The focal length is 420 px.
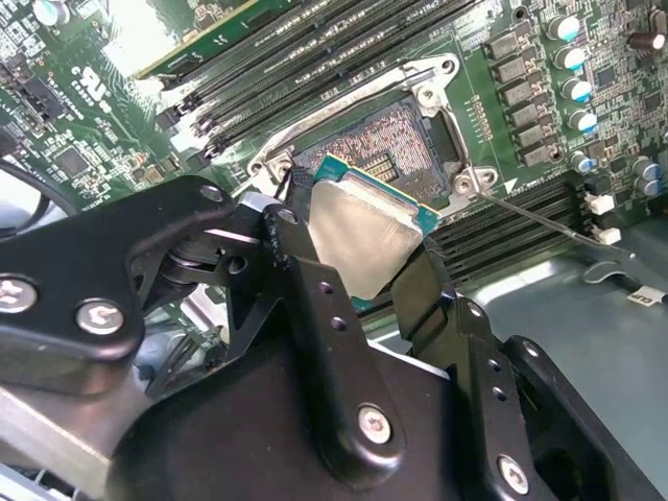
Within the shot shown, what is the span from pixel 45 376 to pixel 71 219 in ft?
0.10

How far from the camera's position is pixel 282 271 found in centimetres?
9.2

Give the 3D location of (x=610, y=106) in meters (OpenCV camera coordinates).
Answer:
(0.123, -0.063, 0.181)

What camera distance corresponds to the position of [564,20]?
15.5cm

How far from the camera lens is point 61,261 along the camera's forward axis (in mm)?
65

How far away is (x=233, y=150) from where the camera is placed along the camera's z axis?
0.620 feet

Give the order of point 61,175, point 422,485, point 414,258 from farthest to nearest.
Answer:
point 61,175 > point 414,258 > point 422,485

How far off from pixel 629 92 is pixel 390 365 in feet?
0.57

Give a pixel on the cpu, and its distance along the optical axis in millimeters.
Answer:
[365, 235], 143 millimeters

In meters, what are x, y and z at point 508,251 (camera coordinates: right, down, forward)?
(0.094, 0.001, 0.219)

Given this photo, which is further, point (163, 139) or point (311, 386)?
point (163, 139)

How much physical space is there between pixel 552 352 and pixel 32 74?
25.5cm

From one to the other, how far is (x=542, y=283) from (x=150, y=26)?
22.1cm

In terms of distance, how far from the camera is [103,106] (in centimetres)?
17.8

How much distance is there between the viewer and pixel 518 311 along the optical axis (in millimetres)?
214

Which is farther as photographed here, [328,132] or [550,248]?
[550,248]

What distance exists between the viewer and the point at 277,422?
62 mm

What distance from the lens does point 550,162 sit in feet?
0.64
